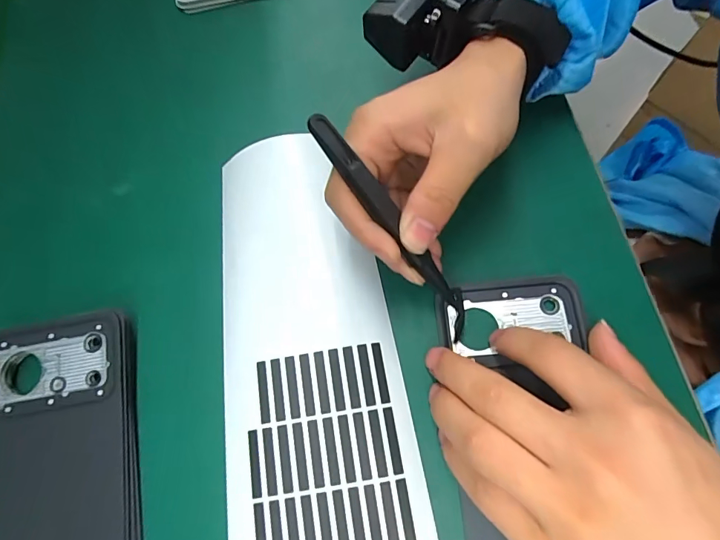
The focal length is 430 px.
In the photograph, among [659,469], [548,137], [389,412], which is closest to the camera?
[659,469]

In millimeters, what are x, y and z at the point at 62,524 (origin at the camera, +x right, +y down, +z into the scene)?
(-137, 118, 196)

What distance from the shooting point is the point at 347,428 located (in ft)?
0.665

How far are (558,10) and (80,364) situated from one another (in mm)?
300

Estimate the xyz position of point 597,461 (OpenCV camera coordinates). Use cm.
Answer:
(8.1, 6.5, 14.4)

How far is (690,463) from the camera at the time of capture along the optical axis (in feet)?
0.464

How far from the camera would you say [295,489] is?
0.644 ft

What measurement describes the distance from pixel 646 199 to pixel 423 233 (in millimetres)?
314

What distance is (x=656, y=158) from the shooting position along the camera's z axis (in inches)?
18.63

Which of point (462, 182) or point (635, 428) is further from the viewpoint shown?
point (462, 182)

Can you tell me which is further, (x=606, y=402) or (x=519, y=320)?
(x=519, y=320)

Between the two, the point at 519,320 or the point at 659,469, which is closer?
the point at 659,469

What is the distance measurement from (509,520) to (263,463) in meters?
0.110

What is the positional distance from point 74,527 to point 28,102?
0.467 metres

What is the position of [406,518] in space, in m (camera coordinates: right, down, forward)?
(0.021, 0.112, 0.192)

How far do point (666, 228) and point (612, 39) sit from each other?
0.179 metres

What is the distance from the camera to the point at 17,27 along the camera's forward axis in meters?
0.450

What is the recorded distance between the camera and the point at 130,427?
0.208m

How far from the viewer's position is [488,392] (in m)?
0.172

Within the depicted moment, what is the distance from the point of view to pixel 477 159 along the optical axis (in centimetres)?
18.4

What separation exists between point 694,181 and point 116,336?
0.473 m

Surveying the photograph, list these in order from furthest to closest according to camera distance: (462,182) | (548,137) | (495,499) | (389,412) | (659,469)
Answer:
(548,137)
(389,412)
(462,182)
(495,499)
(659,469)

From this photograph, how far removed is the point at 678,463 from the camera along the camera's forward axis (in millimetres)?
141
